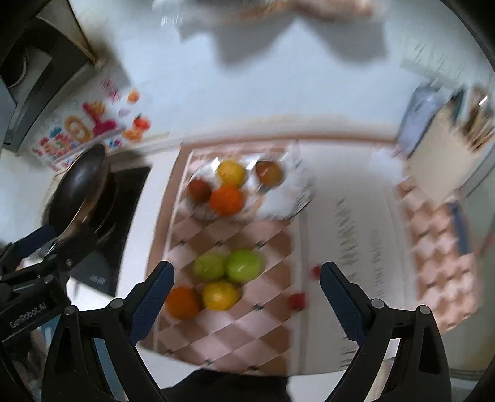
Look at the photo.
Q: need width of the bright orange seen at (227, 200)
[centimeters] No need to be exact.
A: 6
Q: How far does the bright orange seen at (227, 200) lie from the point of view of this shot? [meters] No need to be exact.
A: 0.36
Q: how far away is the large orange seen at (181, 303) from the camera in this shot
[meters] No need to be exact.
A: 0.29
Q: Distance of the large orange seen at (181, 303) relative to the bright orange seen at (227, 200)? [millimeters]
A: 209
